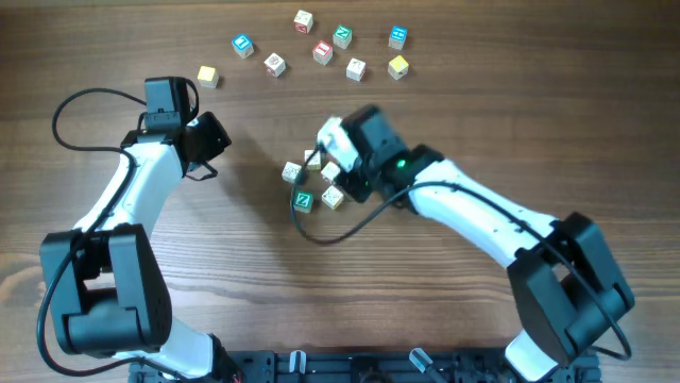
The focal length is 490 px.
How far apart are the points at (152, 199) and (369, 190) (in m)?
0.353
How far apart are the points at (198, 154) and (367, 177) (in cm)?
26.7
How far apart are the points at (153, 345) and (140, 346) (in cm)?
1.3
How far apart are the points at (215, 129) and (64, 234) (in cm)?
38.0
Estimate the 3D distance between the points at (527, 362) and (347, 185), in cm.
35.6
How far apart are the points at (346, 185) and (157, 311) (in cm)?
37.4
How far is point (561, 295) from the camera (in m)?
0.440
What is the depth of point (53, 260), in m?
0.447
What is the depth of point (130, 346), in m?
0.470
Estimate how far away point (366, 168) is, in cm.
72.5
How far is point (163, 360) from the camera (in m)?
0.566
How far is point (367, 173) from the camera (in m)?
0.725
